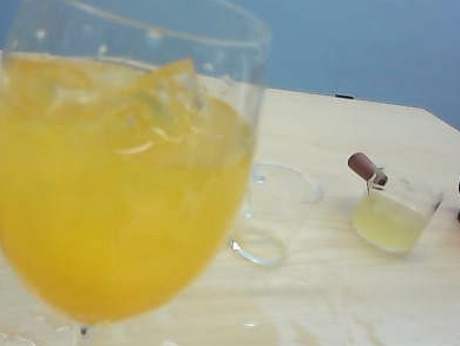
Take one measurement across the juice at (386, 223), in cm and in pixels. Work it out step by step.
Actual span ~ 4.5 cm
Edges: (376, 245), (398, 201)
Span in the image = sqrt((398 - 376)**2 + (245 - 201)**2) = 49 px
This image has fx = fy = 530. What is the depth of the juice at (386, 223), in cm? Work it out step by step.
Depth = focal length * actual span / span in the image = 530 * 4.5 / 49 = 48.7 cm
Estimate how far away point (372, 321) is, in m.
0.381
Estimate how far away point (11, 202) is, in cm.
14.3
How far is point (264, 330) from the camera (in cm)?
34.6
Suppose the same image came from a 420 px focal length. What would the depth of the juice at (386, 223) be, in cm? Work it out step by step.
Depth = focal length * actual span / span in the image = 420 * 4.5 / 49 = 38.6 cm
